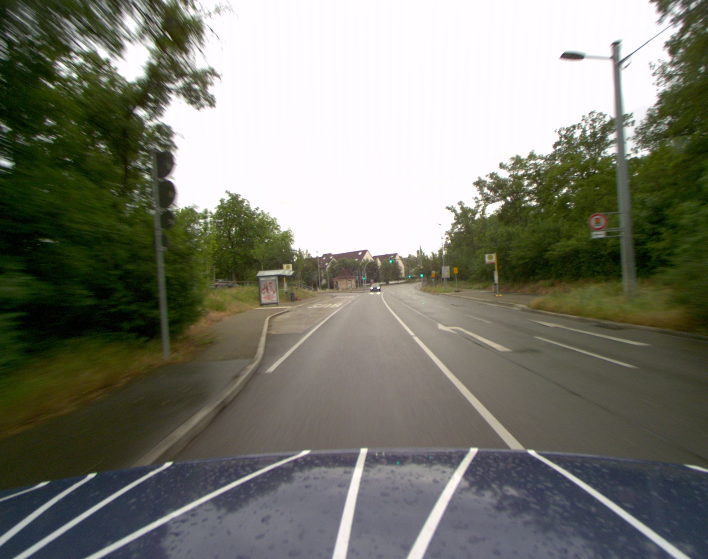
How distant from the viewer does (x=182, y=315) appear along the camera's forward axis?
774 centimetres

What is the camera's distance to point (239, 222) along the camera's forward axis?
3477 centimetres

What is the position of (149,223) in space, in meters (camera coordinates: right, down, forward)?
(-4.93, -1.35, 8.07)

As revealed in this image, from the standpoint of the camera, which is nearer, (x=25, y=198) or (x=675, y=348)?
(x=25, y=198)

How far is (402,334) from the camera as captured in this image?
10210 millimetres

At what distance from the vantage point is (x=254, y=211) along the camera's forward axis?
37089mm

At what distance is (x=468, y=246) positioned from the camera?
5719 centimetres

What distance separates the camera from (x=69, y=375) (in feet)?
16.0

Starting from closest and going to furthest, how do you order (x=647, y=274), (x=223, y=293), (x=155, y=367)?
(x=155, y=367) < (x=647, y=274) < (x=223, y=293)

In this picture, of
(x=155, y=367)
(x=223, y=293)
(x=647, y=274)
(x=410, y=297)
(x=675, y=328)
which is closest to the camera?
(x=155, y=367)

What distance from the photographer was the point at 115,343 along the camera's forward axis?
281 inches

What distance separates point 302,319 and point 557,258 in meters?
20.8

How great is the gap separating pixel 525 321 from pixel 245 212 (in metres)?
30.6

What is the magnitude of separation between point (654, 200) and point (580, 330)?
40.6 feet

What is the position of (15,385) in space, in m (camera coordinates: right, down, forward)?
(-4.71, 1.49, 4.67)

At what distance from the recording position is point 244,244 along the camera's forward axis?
3522cm

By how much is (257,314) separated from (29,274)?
1307 cm

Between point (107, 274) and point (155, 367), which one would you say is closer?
point (155, 367)

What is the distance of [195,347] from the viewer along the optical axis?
8703 mm

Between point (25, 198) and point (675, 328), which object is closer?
point (25, 198)

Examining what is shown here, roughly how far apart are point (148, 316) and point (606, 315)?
41.8 feet

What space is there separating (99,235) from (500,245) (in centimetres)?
3046

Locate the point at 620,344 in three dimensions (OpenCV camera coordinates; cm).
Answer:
(773, 190, 915)
